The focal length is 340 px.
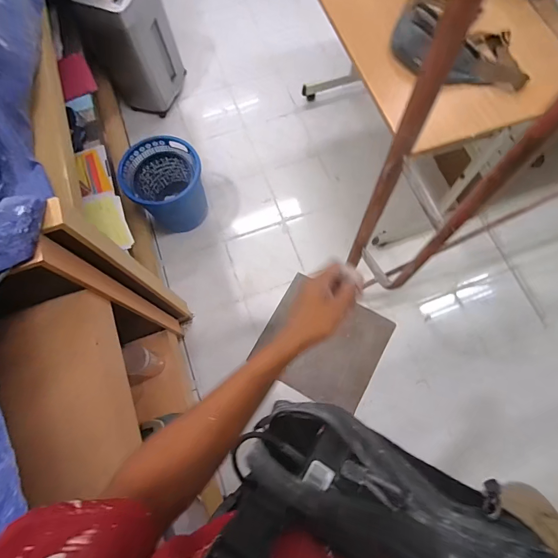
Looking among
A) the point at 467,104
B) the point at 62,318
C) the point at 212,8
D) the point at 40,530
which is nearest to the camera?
the point at 40,530

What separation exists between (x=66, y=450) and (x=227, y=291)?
0.913 m

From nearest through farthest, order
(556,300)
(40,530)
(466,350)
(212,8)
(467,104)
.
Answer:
1. (40,530)
2. (467,104)
3. (466,350)
4. (556,300)
5. (212,8)

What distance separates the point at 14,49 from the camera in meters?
0.891

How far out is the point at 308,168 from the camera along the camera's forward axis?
5.624 feet

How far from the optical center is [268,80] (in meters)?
1.975

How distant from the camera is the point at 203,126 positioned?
1.888m

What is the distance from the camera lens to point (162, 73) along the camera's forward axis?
1.714m

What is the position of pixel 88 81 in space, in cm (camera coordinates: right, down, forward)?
(-76.4, -79.6, 142.5)

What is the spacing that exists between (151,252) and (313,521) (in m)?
1.407

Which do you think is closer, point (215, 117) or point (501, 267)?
point (501, 267)

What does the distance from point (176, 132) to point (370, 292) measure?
4.356 ft

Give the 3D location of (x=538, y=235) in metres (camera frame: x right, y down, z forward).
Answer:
(1.313, -0.218, 1.635)

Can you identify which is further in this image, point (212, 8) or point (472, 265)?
point (212, 8)

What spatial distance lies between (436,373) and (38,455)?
51.70 inches

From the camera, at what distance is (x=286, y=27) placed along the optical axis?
2080 millimetres

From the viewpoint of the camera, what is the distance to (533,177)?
179.1cm

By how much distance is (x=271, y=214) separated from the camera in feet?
5.446

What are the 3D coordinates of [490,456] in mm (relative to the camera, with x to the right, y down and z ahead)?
(805, 674, 1217)

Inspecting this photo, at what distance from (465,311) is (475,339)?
0.120m

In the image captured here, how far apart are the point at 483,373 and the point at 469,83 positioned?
1039 millimetres

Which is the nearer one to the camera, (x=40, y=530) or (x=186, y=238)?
(x=40, y=530)

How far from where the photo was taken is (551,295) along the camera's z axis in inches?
57.91
